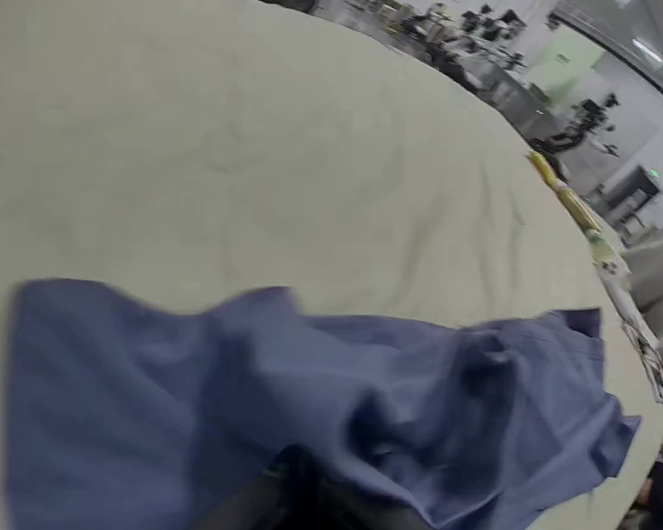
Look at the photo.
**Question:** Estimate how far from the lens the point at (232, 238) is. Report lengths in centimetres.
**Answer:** About 18.6 cm

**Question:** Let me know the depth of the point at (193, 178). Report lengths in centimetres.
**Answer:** About 20.0 cm

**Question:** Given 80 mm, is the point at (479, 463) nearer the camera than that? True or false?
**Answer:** False

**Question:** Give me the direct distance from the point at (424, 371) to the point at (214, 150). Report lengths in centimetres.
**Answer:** About 19.8 cm

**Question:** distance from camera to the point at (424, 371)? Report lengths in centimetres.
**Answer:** About 14.6 cm

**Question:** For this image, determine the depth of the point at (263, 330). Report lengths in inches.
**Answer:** About 5.0 in

